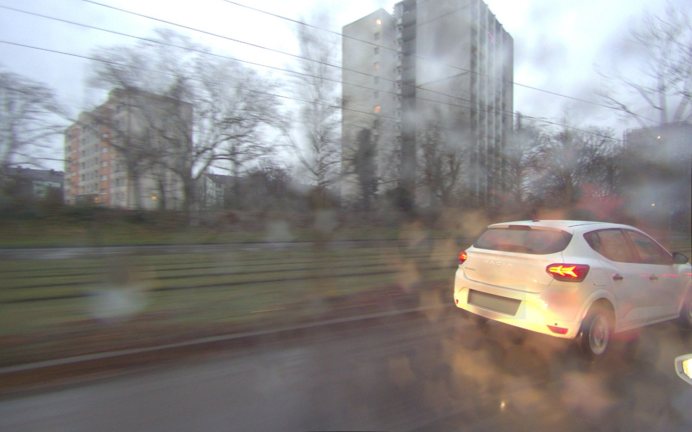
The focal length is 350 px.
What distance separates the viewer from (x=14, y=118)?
1087 inches

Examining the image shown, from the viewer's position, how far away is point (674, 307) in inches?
190

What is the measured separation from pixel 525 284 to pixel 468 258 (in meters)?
0.60

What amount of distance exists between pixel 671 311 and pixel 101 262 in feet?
42.3

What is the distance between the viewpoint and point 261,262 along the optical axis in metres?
10.5

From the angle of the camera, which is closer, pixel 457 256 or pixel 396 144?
pixel 457 256

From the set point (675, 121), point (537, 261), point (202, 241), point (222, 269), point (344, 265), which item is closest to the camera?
point (537, 261)

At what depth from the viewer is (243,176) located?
2757 centimetres

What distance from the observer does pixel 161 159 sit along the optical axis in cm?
2946

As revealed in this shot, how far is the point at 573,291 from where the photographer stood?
3.65 m

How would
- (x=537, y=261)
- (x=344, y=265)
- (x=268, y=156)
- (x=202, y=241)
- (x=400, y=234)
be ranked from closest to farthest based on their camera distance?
(x=537, y=261) → (x=344, y=265) → (x=202, y=241) → (x=400, y=234) → (x=268, y=156)

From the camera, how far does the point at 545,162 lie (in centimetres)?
2603

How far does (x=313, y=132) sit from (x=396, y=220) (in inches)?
1074

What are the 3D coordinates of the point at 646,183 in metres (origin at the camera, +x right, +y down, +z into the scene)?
(10.33, -1.17, 12.30)

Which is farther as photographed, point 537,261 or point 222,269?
point 222,269

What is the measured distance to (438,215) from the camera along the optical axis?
3544cm

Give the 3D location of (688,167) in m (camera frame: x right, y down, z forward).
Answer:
(32.59, -4.72, 34.06)

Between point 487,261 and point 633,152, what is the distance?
35.4 m

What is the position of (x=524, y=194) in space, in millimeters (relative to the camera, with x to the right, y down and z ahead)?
(20110, -2588, 40584)

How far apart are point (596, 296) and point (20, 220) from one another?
2622 centimetres

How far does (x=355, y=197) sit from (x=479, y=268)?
31933 millimetres

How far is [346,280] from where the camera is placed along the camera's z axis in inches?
301
